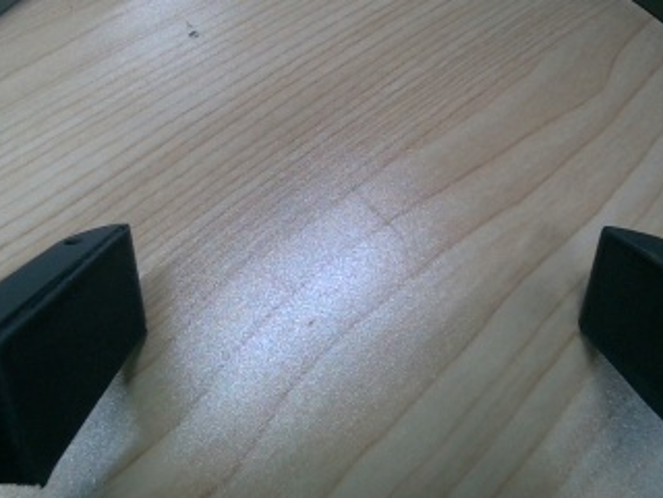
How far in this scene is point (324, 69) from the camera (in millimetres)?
124

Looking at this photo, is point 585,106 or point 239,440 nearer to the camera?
point 239,440

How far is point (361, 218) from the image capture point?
10.6 cm

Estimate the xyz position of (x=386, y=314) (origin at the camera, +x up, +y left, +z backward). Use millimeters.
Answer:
(-14, -12, -97)

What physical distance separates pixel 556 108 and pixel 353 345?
84 mm

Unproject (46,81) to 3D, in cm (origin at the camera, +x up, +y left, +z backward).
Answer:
(4.5, 7.7, -12.0)

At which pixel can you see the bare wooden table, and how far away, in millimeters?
[330, 156], 112 millimeters

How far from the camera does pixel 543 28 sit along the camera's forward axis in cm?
13.1

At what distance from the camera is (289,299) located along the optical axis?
98mm

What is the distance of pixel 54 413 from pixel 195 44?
10.3cm

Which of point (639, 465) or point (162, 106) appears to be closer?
point (639, 465)

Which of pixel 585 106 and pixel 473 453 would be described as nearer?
pixel 473 453

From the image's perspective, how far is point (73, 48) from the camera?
0.125m

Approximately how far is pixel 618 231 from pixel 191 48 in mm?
115

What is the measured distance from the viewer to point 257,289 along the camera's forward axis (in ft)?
0.324

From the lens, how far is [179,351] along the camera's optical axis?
3.67 inches

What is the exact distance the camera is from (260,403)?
3.53 inches

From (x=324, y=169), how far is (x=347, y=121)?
0.051ft
